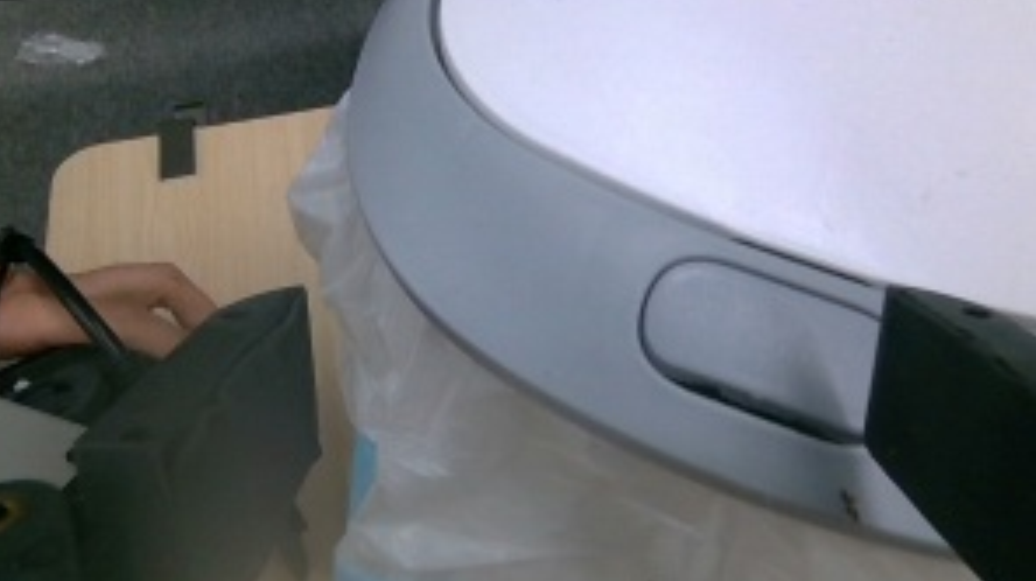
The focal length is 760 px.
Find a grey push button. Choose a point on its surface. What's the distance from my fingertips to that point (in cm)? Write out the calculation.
Where the fingertips would meet: at (583, 326), depth ≈ 11.2 cm
Grey push button: at (761, 344), depth ≈ 11.5 cm
Ahead = object depth - fingertip depth = 11.5 - 11.2 = 0.3 cm
Right of the fingertips ≈ 2.7 cm
Down from the fingertips ≈ 0.3 cm
Total distance = sqrt(ahead^2 + right^2 + down^2) = sqrt(0.3^2 + 2.7^2 + 0.3^2) = 2.7 cm
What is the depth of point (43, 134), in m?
1.293
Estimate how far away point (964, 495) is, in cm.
7.7
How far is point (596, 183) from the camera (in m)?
0.128
